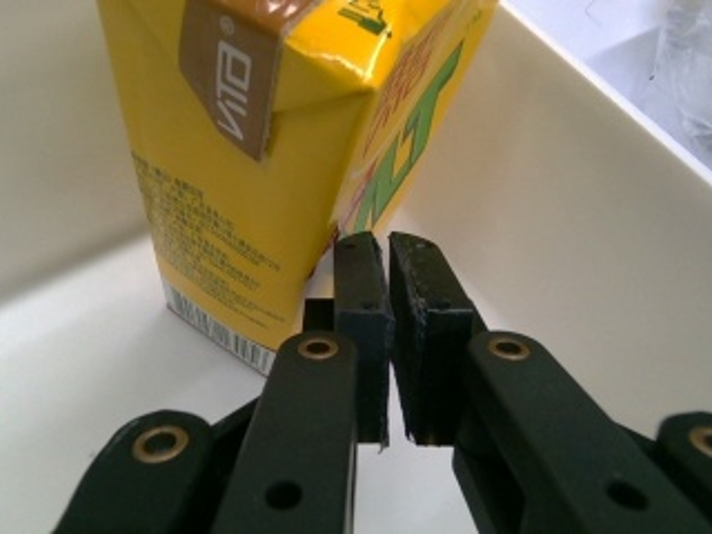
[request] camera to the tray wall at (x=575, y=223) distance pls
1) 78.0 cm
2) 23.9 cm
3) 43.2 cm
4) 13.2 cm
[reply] 4) 13.2 cm
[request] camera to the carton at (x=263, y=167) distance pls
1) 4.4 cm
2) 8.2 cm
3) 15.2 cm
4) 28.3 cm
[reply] 2) 8.2 cm
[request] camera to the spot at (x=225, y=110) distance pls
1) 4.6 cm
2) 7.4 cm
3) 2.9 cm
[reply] 2) 7.4 cm
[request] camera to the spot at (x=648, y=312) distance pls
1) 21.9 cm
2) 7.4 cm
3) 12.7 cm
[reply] 3) 12.7 cm
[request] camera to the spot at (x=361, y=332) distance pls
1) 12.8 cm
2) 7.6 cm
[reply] 2) 7.6 cm
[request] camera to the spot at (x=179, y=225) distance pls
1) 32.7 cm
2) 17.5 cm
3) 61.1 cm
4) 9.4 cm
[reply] 4) 9.4 cm
